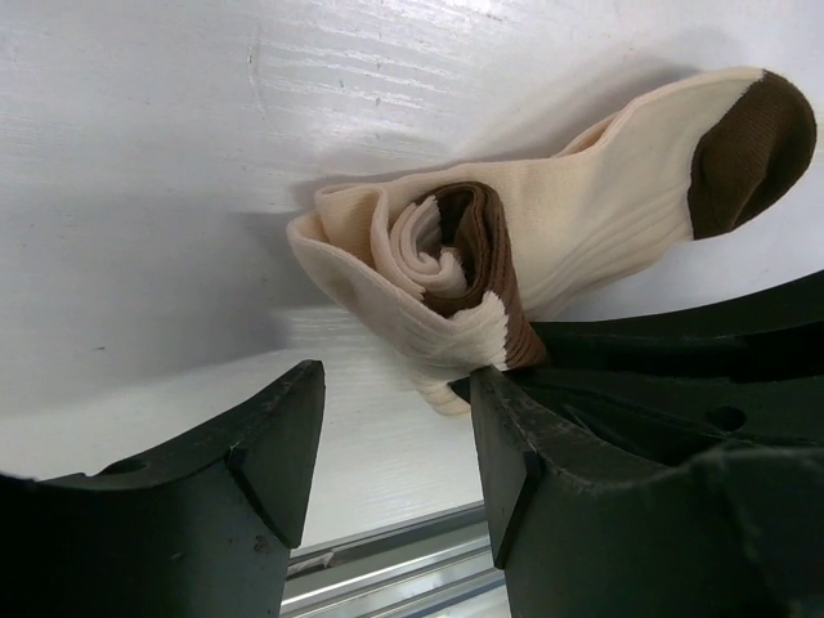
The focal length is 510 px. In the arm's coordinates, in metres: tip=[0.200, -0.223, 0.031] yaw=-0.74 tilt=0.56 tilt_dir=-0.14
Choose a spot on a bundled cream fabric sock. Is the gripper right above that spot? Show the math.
Bundled cream fabric sock: pixel (444, 260)
Going straight down, the gripper lands at: (361, 325)
Error right in the picture ~ 0.016 m
Error up in the picture ~ 0.032 m
Picture right, in the arm's axes = (cos(yaw), sin(yaw)) = (cos(-0.74), sin(-0.74)) = (0.738, -0.674)
Picture up, in the arm's axes = (-sin(yaw), cos(yaw)) = (0.674, 0.738)
Move = error right * picture right + error up * picture up = 0.016 * (0.738, -0.674) + 0.032 * (0.674, 0.738) = (0.033, 0.013) m
Goal = tip + move = (0.200, -0.223) + (0.033, 0.013) = (0.233, -0.210) m
Distance to move = sqrt(0.033**2 + 0.013**2) = 0.035 m
Lined up (within 0.02 m)? 0.035 >= 0.02, so no
